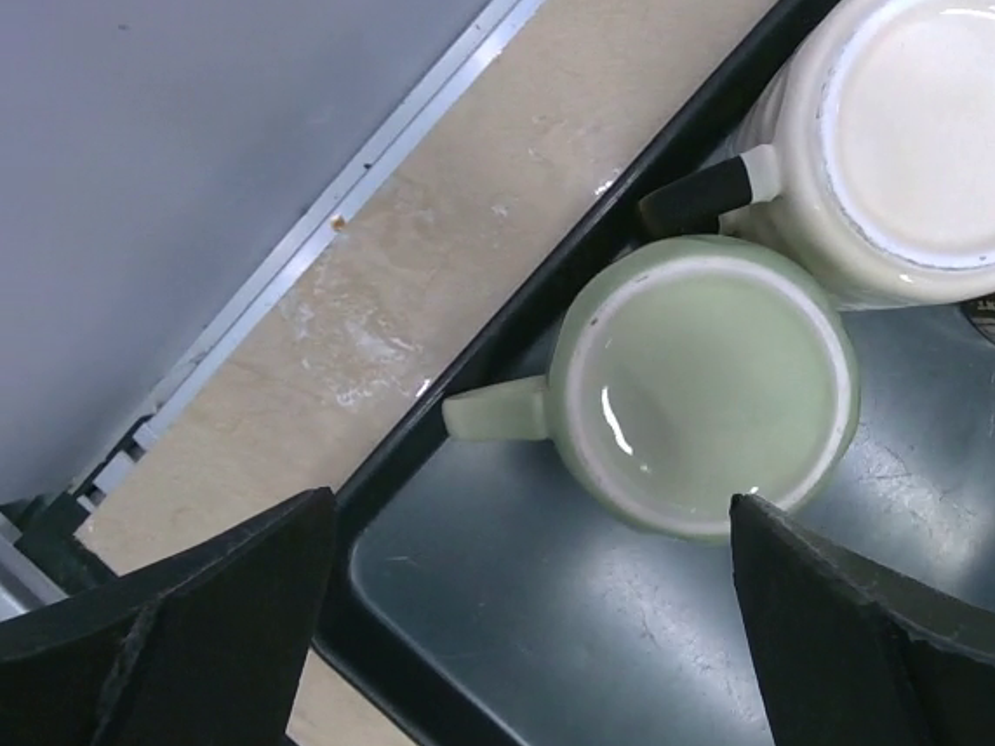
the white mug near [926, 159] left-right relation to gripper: right
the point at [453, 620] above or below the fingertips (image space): below
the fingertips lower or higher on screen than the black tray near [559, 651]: higher
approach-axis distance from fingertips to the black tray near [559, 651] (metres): 0.026
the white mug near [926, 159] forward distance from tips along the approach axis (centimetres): 6.9
